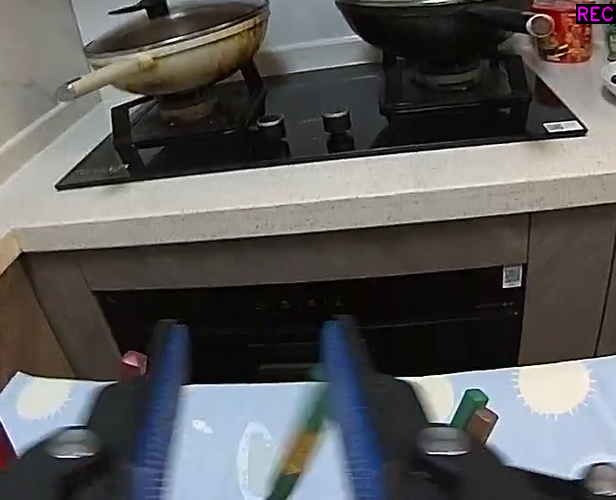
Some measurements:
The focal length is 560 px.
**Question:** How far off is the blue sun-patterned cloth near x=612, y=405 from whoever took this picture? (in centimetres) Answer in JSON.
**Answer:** {"answer_cm": 38}

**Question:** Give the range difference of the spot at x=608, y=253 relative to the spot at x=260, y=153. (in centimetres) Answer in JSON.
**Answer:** {"answer_cm": -11}

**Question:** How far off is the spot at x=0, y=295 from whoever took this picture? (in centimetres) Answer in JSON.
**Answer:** {"answer_cm": 67}

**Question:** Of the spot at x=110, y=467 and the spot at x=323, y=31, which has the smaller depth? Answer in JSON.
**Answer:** {"answer": "spot at x=110, y=467"}

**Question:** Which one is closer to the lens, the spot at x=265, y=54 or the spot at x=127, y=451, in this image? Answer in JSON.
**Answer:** {"answer": "spot at x=127, y=451"}

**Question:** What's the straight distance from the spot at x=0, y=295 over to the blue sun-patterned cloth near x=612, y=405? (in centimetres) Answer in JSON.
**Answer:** {"answer_cm": 72}

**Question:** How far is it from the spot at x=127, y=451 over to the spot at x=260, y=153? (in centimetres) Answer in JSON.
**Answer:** {"answer_cm": 69}

